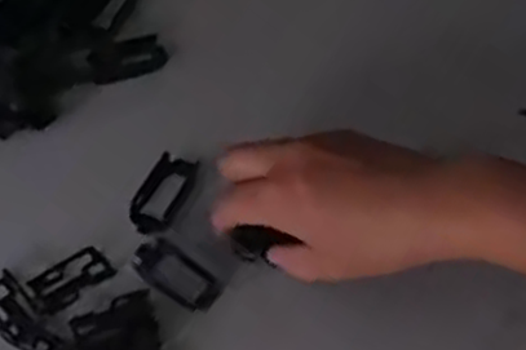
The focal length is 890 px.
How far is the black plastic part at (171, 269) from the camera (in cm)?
46.2
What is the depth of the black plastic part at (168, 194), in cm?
49.3
